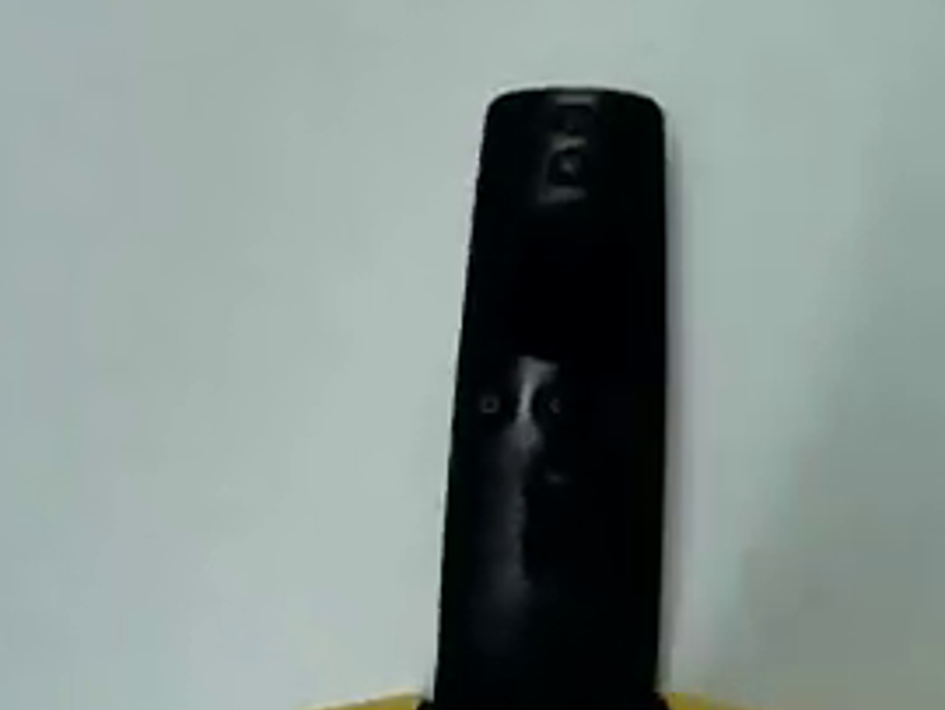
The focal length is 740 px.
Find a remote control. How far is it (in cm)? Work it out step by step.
Pixel: (551, 484)
Edge pixels: (449, 482), (662, 494)
Size in the image = √((662 − 449)² + (494 − 482)²) = 213 px
Real size ≈ 3.5 cm
Depth = focal length × real size / size in the image = 740 × 3.5 / 213 = 12.2 cm
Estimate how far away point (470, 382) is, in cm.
12.3
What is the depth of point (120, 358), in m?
0.146
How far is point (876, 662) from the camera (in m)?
0.121
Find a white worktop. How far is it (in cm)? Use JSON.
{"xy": [99, 134], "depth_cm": 16.5}
